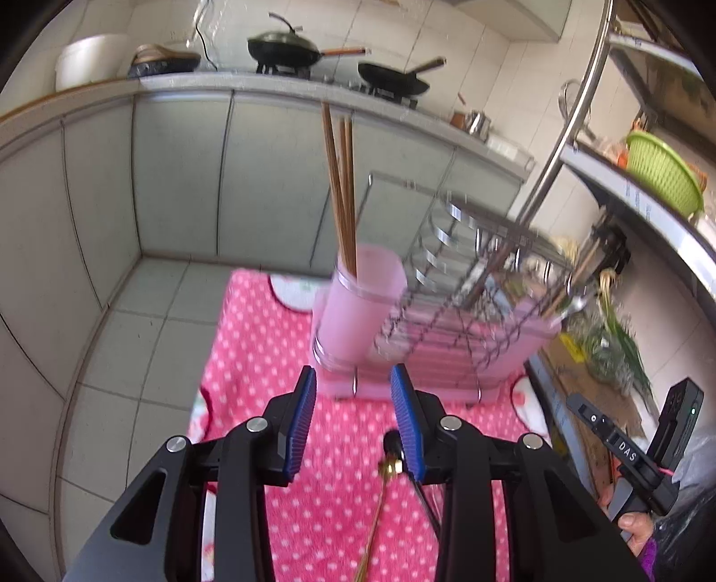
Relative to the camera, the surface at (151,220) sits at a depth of 85.3 centimeters.
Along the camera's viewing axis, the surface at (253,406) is 27.4 centimeters out.
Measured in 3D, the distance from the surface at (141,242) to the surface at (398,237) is 112.6 centimeters.
